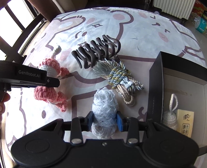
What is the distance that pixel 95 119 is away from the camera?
124 millimetres

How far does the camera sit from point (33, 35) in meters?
0.432

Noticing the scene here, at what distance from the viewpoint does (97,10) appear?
0.307 metres

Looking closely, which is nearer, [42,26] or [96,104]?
[96,104]

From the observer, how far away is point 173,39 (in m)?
0.228

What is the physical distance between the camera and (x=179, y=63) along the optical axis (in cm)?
14.3

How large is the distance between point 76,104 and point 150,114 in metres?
0.147

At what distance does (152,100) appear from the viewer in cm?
15.9

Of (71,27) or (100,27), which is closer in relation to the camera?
(100,27)

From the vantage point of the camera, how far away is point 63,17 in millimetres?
331

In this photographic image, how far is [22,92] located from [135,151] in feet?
1.124

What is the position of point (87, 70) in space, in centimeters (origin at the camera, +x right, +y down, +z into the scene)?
(-4.1, -4.5, 21.6)

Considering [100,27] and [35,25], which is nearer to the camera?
[100,27]

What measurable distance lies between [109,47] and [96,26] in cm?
15.3

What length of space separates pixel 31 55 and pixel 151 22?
48.0cm

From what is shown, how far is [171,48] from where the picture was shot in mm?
216

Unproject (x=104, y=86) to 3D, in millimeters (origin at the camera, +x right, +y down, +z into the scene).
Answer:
(-2, -7, 199)

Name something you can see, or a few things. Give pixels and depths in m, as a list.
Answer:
- box (156, 80): 0.147 m
